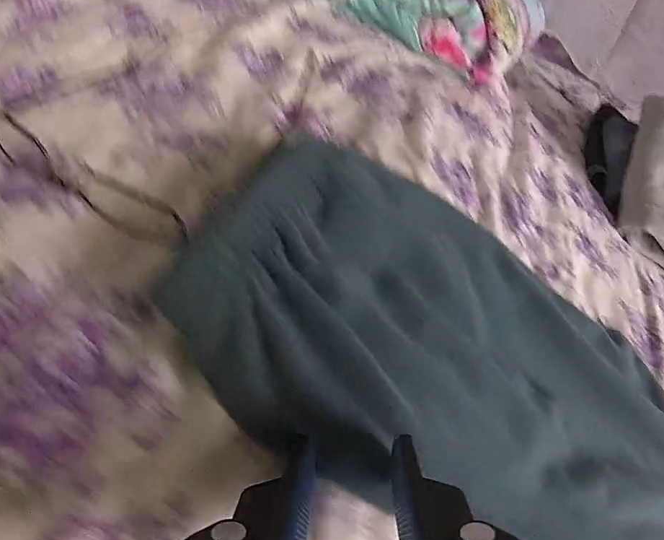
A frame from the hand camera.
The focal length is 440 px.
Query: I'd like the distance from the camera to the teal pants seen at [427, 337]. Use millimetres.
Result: 166 millimeters
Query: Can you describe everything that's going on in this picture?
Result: A dark grey-green garment with a gathered elastic waistband and a drawstring lies on cream fabric printed with purple flowers. Two black gripper fingers reach in from the bottom edge. Other bits of fabric, including a bright floral piece and some black and grey cloth, sit near the top and right.
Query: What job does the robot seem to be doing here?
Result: It seems to be handling a piece of clothing laid out on a floral sheet, perhaps to fold or move it.
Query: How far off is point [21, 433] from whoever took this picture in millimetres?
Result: 92 millimeters
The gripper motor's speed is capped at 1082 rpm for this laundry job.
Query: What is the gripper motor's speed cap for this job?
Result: 1082 rpm
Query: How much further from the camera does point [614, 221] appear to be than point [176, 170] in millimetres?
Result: 239 millimeters
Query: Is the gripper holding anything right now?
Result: It doesn't appear to be holding anything.
